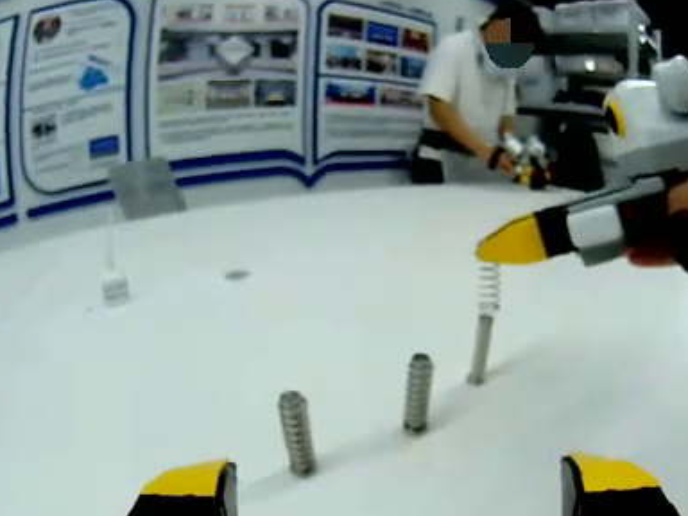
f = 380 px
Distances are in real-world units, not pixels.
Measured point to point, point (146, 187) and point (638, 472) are 156 cm apart.
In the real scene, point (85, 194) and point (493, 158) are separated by 207 cm, point to point.
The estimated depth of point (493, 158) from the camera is 137 cm.
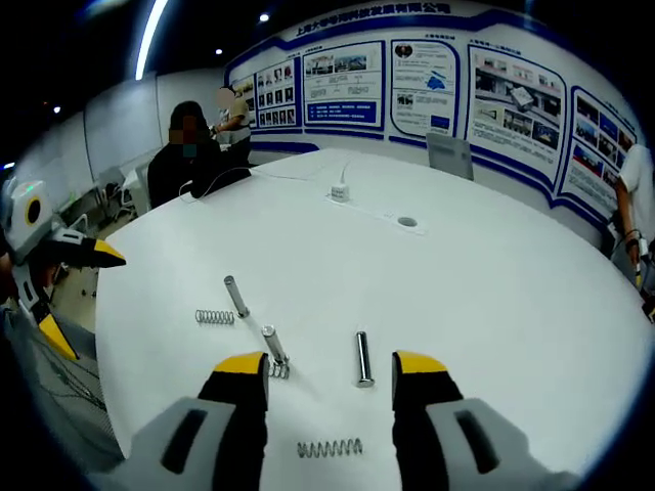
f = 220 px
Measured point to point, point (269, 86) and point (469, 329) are 376 cm apart.
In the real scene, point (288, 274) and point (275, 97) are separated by 345 cm, point to point.
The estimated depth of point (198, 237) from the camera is 39 cm.
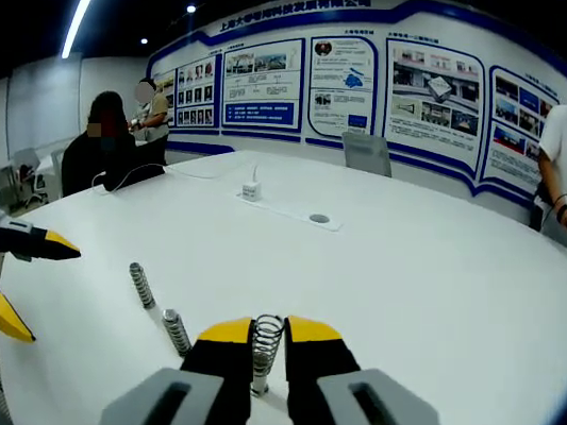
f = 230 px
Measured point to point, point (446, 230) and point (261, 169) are 65 cm apart.
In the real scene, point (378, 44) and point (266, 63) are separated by 127 cm, point to point.
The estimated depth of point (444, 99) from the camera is 138 cm.
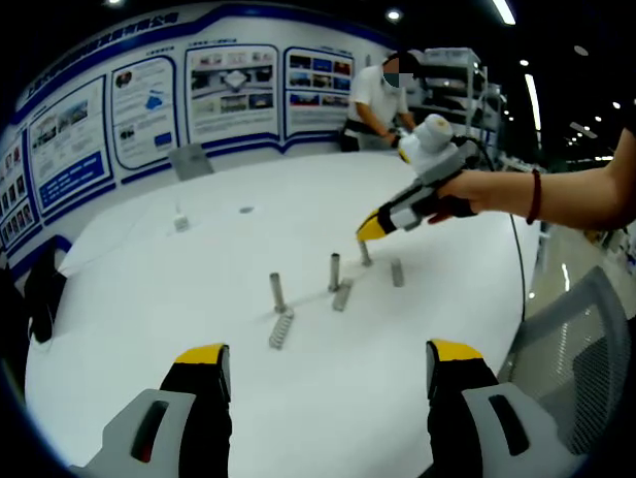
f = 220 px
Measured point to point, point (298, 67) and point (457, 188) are 247 cm apart.
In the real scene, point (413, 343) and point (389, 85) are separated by 166 cm, point to point.
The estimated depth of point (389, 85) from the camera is 124 cm.
